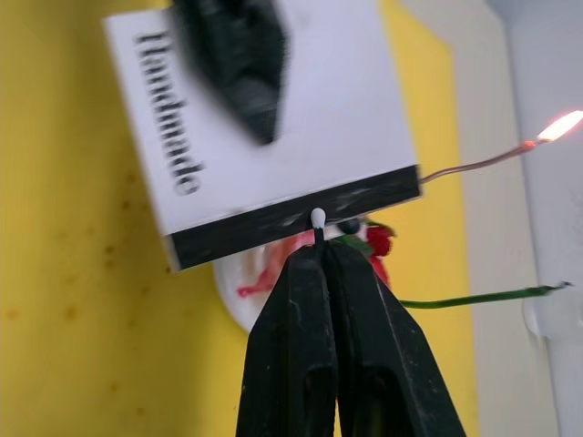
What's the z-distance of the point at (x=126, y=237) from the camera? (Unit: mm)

206

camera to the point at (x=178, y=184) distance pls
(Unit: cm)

11.9

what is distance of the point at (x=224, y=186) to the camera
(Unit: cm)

12.3

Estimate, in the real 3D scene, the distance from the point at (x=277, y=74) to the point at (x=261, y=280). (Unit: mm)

152

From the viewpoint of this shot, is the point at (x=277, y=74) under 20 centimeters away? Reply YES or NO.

YES.

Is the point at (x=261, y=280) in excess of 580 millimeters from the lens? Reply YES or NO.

NO.

